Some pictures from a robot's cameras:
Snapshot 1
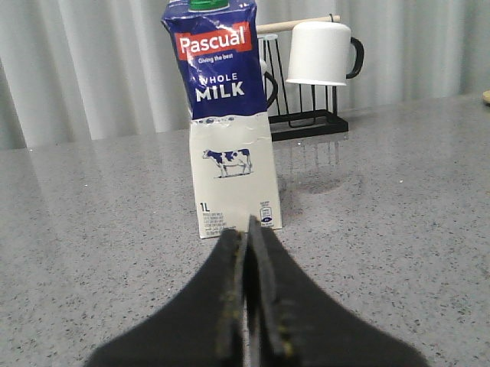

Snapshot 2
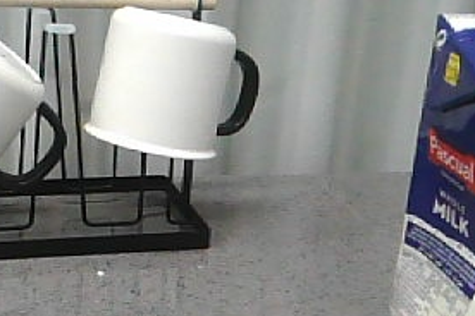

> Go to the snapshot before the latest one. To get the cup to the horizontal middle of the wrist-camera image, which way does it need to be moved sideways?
Left
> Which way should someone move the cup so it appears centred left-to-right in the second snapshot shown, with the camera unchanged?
Right
